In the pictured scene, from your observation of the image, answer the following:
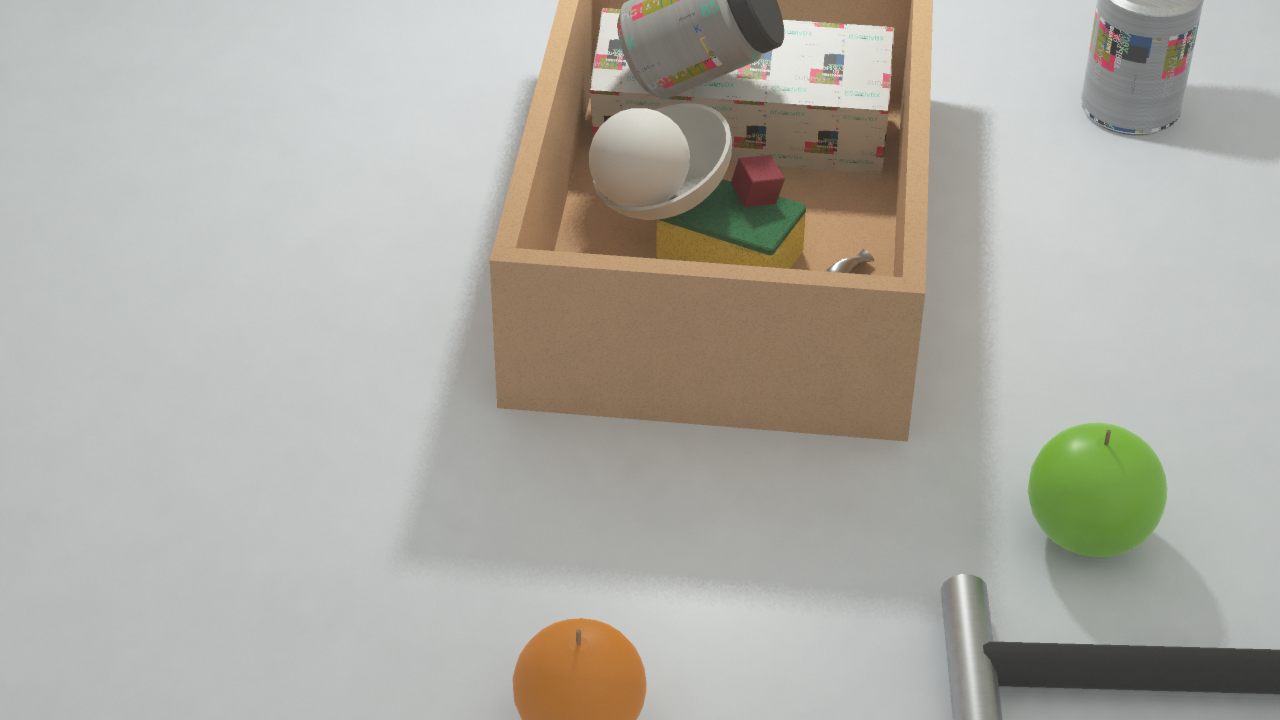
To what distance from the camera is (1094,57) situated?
1.60 metres

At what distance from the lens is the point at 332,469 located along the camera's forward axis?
1348 millimetres

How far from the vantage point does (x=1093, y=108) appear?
1620 mm

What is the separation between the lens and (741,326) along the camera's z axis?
1.32 meters

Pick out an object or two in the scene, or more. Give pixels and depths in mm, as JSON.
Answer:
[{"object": "ball", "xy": [639, 158], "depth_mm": 1415}]

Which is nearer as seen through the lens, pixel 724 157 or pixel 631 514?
pixel 631 514

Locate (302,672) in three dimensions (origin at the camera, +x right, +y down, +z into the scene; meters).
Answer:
(-0.189, 0.175, 1.225)

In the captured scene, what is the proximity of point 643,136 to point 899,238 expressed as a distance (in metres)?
0.18

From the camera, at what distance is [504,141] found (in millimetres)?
1608

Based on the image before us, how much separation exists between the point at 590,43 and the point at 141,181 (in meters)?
0.34

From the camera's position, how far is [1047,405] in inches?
54.92

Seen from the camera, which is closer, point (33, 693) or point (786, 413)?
point (33, 693)

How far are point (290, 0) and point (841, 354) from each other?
0.65 m

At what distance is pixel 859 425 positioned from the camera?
1.36 meters

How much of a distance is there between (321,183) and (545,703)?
0.55 m

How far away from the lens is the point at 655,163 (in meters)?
1.42

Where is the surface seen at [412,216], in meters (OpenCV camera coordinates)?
(-0.160, -0.101, 1.540)

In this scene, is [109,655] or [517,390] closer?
[109,655]
